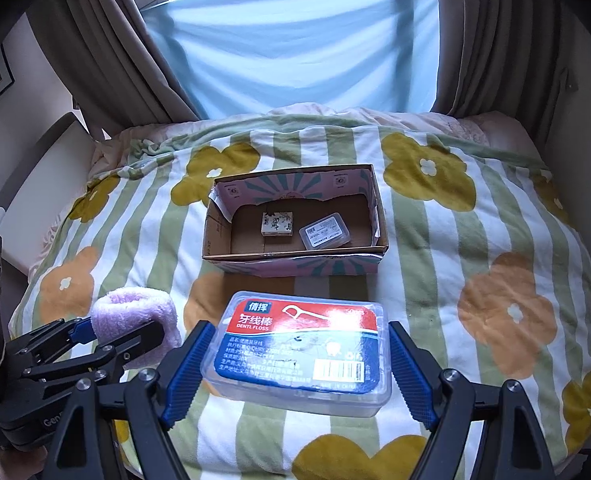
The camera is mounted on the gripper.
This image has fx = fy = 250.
Find the pale blue sheer curtain. Give the pixel, then the depth in centimeters. Write 'can't see it' for anything that's not in the picture.

(297,48), 72.6 centimetres

